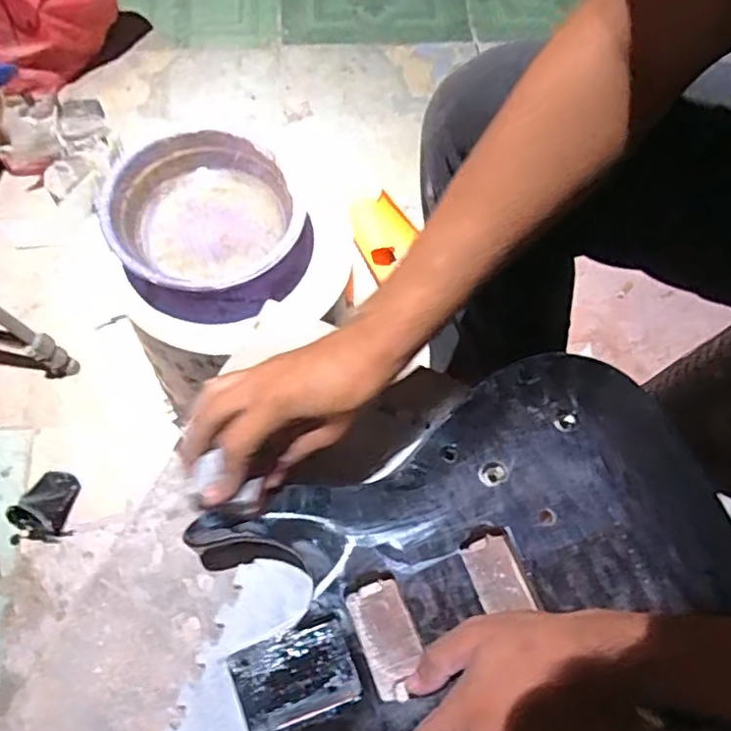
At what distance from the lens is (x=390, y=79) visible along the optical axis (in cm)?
130.3

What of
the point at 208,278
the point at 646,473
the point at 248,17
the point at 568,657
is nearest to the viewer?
the point at 568,657

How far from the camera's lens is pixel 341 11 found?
138.2cm

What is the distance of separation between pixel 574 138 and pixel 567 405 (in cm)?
20.1

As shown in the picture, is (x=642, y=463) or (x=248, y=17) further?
(x=248, y=17)

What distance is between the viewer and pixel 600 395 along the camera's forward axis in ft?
1.631

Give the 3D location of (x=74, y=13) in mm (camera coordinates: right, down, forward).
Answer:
(-501, -595, 1148)

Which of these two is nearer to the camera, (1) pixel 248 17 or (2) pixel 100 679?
(2) pixel 100 679

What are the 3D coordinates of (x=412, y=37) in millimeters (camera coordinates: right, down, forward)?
(95, -661, 1379)

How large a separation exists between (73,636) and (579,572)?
1.219 feet

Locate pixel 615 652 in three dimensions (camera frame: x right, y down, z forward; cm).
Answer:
(14.5, 16.7, 35.3)

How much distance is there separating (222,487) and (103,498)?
594mm

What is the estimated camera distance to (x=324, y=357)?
16.55 inches

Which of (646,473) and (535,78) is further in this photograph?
(646,473)

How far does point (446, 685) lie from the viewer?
38.6 cm

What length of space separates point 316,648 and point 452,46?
50.03 inches

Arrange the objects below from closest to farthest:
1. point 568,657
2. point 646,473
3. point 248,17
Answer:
point 568,657 → point 646,473 → point 248,17

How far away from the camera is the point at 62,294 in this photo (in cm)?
104.1

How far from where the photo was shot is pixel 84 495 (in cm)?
90.9

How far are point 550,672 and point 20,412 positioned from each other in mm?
877

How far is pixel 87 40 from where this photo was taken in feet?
4.024

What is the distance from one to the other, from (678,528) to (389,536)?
21.6cm

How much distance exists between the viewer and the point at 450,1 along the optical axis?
4.604 feet
